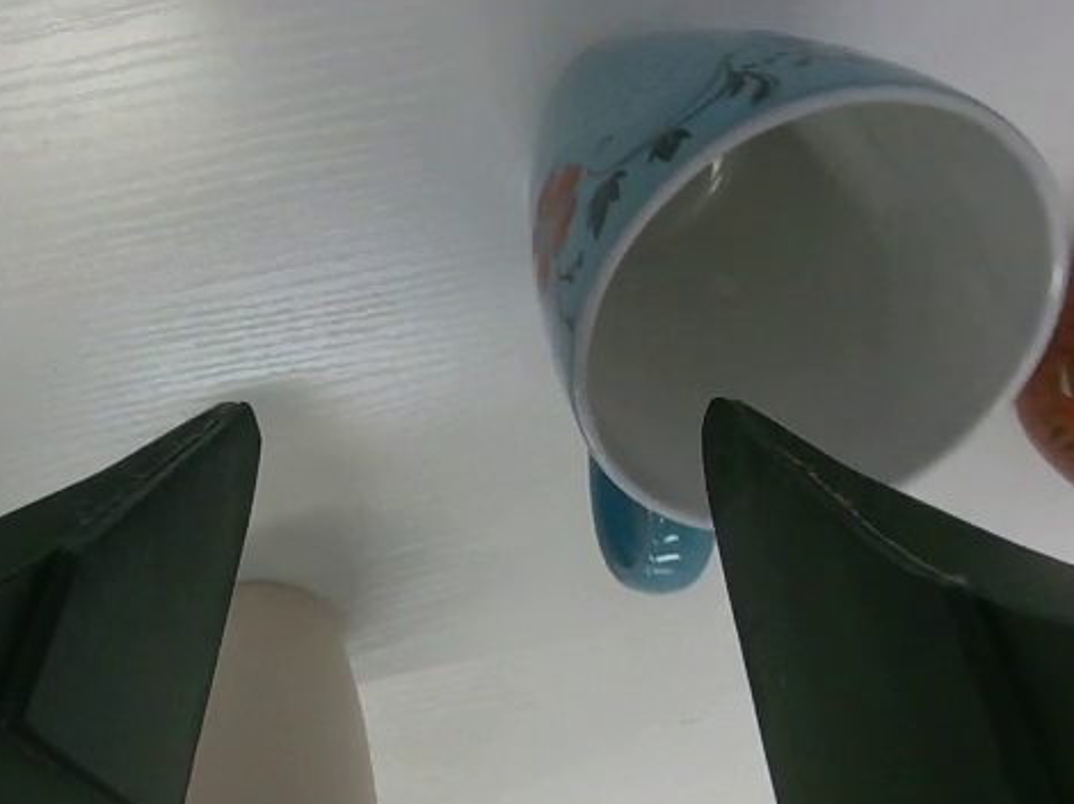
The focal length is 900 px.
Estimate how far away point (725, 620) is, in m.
0.32
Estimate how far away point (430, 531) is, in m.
0.28
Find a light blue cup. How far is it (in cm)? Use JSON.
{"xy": [782, 222], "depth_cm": 20.8}
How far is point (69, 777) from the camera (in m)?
0.08
